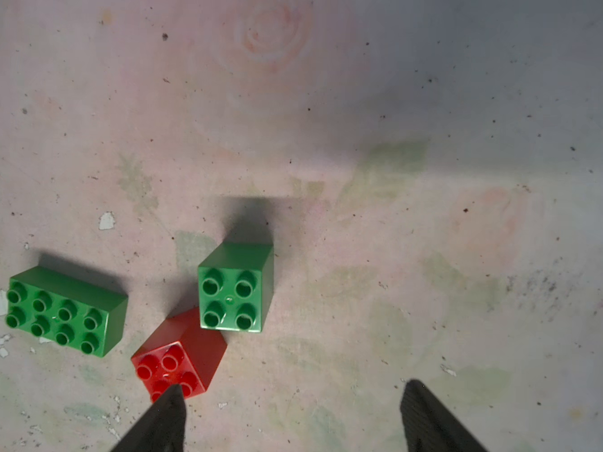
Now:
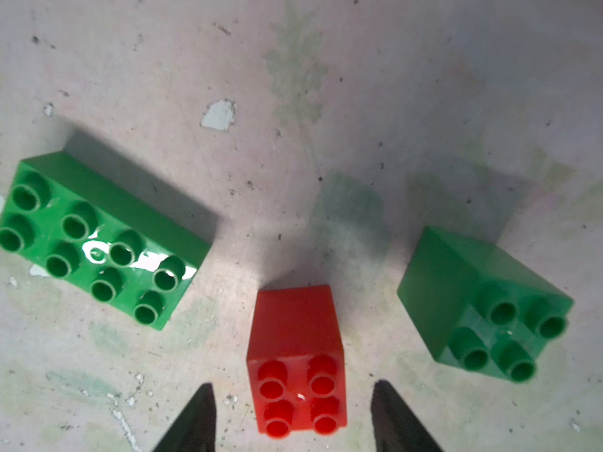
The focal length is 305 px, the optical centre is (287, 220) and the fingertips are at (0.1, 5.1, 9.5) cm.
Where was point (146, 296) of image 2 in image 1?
[86, 337]
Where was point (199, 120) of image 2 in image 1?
[98, 227]
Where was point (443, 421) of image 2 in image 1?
[336, 390]
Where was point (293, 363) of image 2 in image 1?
[157, 354]
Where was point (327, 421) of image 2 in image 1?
[184, 387]
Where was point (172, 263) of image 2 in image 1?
[93, 312]
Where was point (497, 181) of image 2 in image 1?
[278, 205]
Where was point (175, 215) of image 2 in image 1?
[103, 284]
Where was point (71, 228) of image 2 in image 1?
[37, 307]
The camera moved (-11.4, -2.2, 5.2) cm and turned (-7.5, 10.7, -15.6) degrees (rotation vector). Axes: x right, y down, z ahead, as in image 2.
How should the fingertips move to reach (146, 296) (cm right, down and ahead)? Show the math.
Match in image 1: (86, 337)
Lens distortion: small
Corrected for the turn = (86, 337) rotated by (7.5, -10.7, 15.6) degrees = (-23, 236)
Disparity in x = -23 - 146 = -169 px
Pixels from centre = -23 - 287 = -310 px
Depth = (focal length * move right - pixels from centre * move ahead) / disparity = (305 * (-11.4) - (-310) * 5.2) / (-169) = (-3477 - (-1612)) / (-169) = -1865 / (-169) = 11.0 cm
Right of the camera ≈ -5.2 cm
Down from the camera ≈ 2.6 cm
From the fingertips = (right, down, depth) - fingertips = (-5.2, 2.6, 11.0) - (0.1, 5.1, 9.5) = (-5.3, -2.5, 1.5) cm
Between the fingers? no
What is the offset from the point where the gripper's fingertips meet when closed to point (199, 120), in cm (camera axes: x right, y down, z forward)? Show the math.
Match in image 1: (98, 227)
Lens distortion: small
Corrected for the turn = (98, 227) rotated by (7.5, -10.7, 15.6) degrees = (16, 117)
Disparity in x = 16 - 199 = -183 px
Pixels from centre = 16 - 287 = -271 px
Depth = (focal length * move right - pixels from centre * move ahead) / disparity = (305 * (-11.4) - (-271) * 5.2) / (-183) = (-3477 - (-1409.2)) / (-183) = -2067.8 / (-183) = 11.3 cm
Right of the camera ≈ -3.3 cm
Down from the camera ≈ -3.5 cm
From the fingertips = (right, down, depth) - fingertips = (-3.3, -3.5, 11.3) - (0.1, 5.1, 9.5) = (-3.4, -8.6, 1.8) cm
Between the fingers? no
